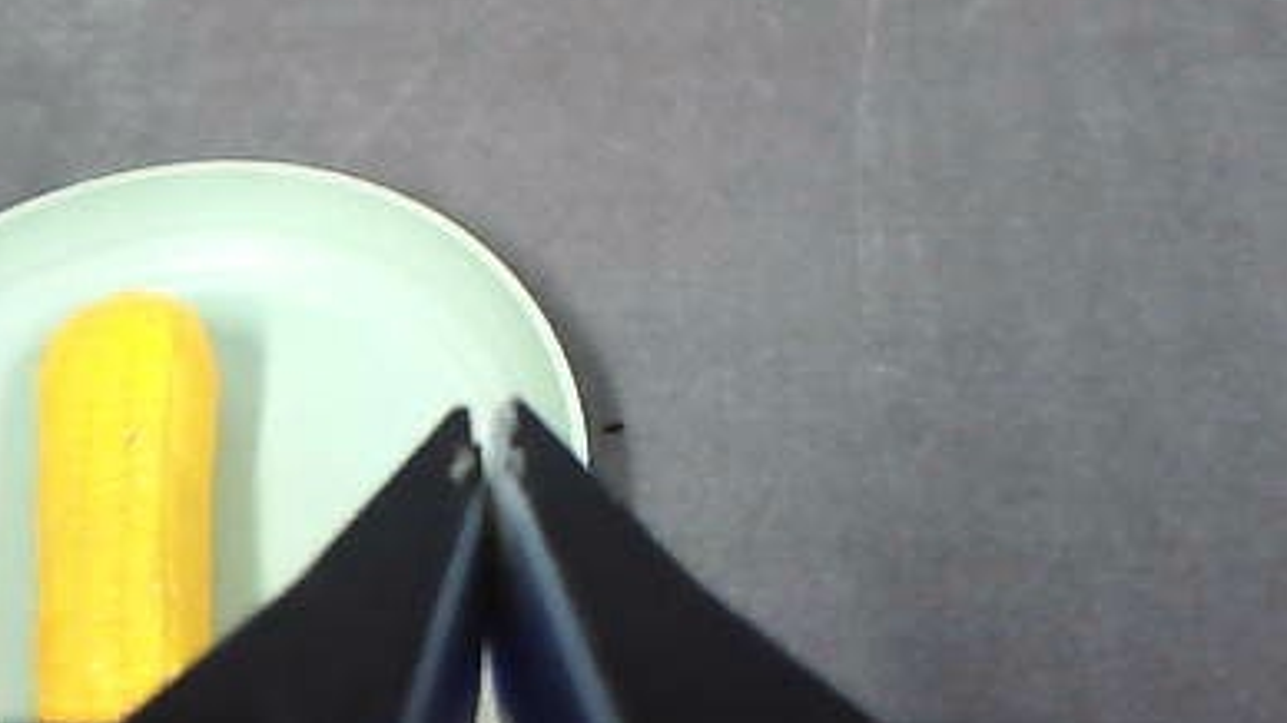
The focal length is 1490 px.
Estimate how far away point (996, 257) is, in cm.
39.1
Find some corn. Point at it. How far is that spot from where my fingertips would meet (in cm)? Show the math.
Where the fingertips would meet: pixel (489, 443), depth ≈ 13.4 cm
Corn: pixel (127, 389), depth ≈ 33.5 cm
Forward = object depth - fingertip depth = 33.5 - 13.4 = 20.1 cm
Right of the fingertips ≈ -8.1 cm
Down from the fingertips ≈ 2.7 cm
Distance = sqrt(forward^2 + right^2 + down^2) = sqrt(20.1^2 + (-8.1)^2 + 2.7^2) = 21.8 cm
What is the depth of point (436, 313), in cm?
37.9
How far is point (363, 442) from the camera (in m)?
0.364
